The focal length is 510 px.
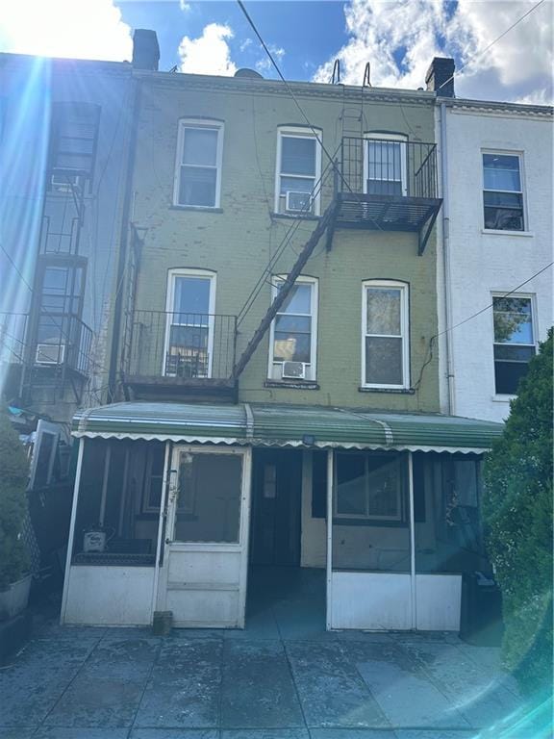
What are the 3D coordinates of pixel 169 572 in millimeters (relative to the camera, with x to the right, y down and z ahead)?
(-1422, 2685, 6770)

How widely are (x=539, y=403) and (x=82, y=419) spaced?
16.7 ft

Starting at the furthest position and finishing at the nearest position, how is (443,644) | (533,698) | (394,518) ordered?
1. (394,518)
2. (443,644)
3. (533,698)

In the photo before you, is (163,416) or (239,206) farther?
(239,206)

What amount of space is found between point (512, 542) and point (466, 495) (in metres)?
5.33

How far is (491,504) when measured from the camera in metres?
4.59

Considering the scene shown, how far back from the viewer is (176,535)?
22.7ft

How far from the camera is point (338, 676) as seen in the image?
17.6 feet

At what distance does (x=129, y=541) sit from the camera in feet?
27.7

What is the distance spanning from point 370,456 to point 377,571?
281 centimetres

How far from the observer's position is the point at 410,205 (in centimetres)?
929

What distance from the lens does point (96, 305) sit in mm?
9492

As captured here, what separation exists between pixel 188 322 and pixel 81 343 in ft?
6.41

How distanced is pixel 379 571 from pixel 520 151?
349 inches

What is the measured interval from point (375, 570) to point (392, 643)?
0.92 metres

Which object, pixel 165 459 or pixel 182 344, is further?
pixel 182 344

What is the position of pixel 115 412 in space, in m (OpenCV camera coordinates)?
(-2.10, 0.56, 6.64)

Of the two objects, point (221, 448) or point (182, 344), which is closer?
point (221, 448)

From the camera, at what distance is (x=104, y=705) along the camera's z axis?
15.1 ft

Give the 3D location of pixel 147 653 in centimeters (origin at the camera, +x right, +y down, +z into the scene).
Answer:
(-146, 321, 577)

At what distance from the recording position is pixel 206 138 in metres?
10.3

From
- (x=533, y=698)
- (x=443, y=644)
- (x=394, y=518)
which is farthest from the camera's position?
(x=394, y=518)

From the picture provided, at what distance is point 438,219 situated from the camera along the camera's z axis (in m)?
10.1
